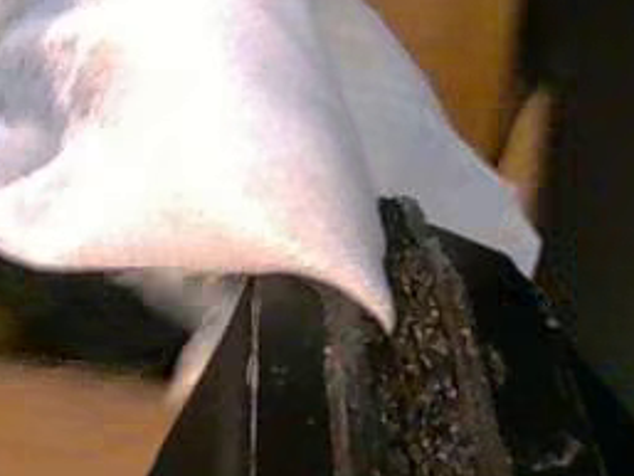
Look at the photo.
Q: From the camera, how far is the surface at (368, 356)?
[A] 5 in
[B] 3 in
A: [B]
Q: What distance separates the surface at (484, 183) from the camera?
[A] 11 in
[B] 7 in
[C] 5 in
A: [C]
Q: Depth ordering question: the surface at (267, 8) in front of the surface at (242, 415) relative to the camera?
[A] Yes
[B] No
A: [B]
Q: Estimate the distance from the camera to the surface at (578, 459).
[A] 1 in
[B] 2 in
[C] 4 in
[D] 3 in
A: [D]
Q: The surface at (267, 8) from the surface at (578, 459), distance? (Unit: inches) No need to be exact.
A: 2 in
